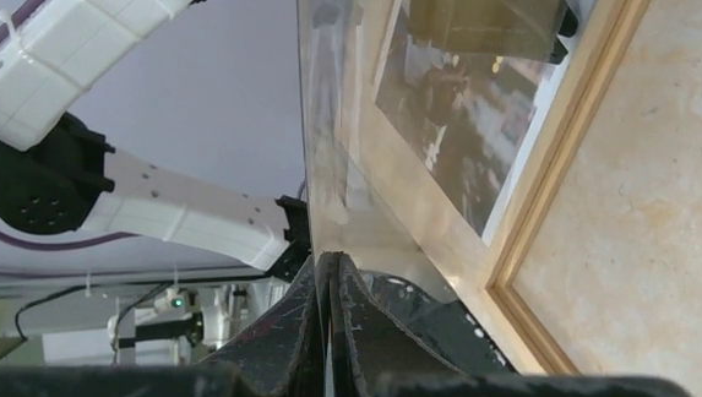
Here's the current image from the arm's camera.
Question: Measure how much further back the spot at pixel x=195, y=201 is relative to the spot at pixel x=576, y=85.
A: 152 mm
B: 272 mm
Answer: A

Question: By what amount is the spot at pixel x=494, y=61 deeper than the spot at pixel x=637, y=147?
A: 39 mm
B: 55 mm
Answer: B

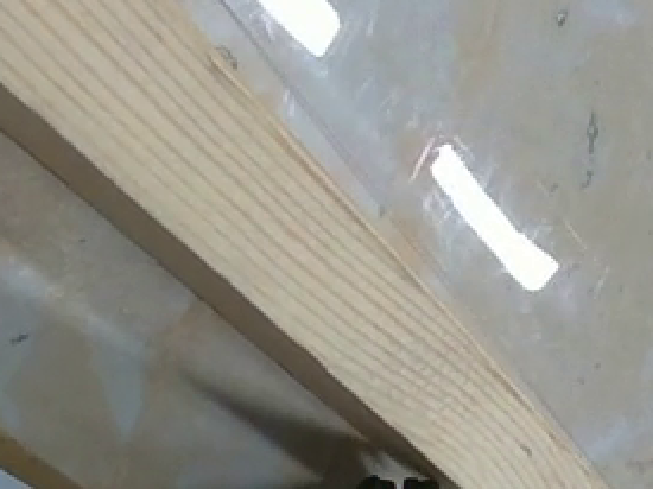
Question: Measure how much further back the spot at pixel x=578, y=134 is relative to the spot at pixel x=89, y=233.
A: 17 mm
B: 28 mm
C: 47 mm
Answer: C

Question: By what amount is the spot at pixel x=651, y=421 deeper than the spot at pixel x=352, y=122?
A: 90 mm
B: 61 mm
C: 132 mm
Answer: B

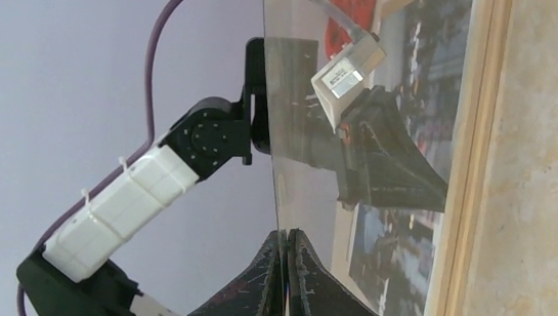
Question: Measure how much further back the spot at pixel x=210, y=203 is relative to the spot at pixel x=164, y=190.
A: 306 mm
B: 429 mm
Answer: B

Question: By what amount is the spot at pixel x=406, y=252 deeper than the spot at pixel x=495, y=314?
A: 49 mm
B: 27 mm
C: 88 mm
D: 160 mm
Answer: D

